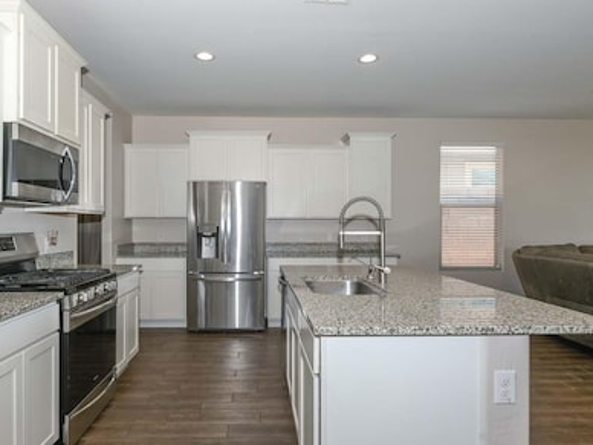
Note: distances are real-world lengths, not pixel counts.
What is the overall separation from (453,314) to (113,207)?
416 cm

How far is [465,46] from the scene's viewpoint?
12.2ft

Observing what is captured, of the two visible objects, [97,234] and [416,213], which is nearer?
[97,234]

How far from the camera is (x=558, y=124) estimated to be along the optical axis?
21.1 ft

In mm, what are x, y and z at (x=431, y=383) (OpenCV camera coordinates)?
(502, 601, 1810)

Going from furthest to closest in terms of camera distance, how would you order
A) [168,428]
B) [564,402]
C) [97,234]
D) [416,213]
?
[416,213], [97,234], [564,402], [168,428]

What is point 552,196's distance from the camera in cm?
641

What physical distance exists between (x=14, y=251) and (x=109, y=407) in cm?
119

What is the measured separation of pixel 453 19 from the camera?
3.19 meters

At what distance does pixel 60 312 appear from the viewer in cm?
238

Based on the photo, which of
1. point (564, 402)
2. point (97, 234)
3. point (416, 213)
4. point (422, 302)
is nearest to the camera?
point (422, 302)

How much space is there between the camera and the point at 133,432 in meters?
2.74

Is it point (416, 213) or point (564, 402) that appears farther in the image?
point (416, 213)

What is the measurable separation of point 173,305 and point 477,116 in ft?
14.5

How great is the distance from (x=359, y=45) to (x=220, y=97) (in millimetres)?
1897

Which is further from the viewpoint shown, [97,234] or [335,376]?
[97,234]

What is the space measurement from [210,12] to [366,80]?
1.92 metres

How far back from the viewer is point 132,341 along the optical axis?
12.5 ft

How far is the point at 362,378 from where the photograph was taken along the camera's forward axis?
1.79 m

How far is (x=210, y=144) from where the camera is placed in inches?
209

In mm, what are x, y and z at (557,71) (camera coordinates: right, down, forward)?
(2289, -1337, 4345)

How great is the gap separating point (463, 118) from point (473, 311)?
481cm

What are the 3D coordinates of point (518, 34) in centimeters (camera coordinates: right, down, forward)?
(157, -134, 349)
